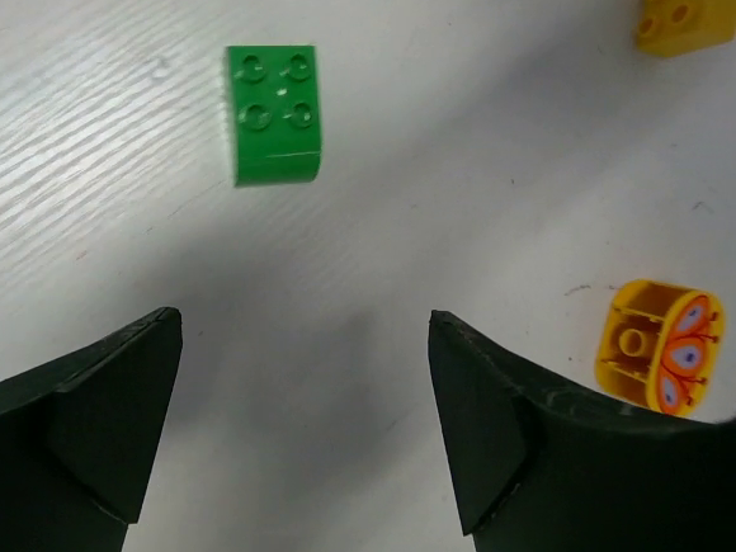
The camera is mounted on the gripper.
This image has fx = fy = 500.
- Before grasping the small green plastic brick, should you move the gripper right? Answer yes or no.
- no
- 10 cm forward along the gripper axis — would that still leave it short of the small green plastic brick? Answer yes or no.
- no
